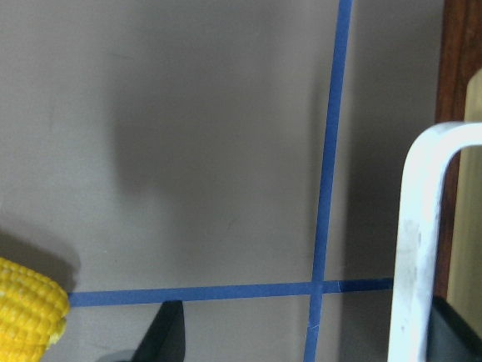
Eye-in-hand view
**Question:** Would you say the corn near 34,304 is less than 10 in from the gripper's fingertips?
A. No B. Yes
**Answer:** B

